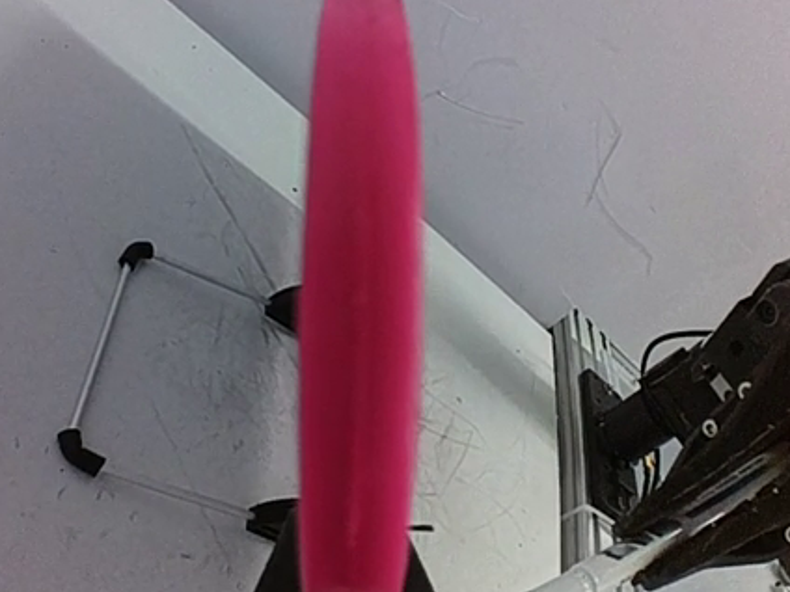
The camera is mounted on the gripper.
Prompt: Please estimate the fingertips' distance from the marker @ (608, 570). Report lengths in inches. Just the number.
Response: 2.8

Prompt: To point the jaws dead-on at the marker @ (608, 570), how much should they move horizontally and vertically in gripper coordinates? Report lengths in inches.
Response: right by 2.3; down by 1.5

